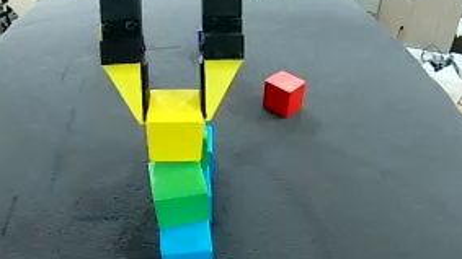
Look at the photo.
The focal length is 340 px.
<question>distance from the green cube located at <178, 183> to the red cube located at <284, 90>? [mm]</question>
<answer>168mm.</answer>
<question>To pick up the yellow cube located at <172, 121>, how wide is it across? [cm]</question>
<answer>3.1cm.</answer>
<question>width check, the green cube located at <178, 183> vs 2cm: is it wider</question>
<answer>Yes.</answer>
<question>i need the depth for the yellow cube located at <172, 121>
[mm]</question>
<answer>180mm.</answer>
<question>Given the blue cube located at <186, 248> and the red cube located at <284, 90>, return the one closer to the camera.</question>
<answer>The blue cube.</answer>
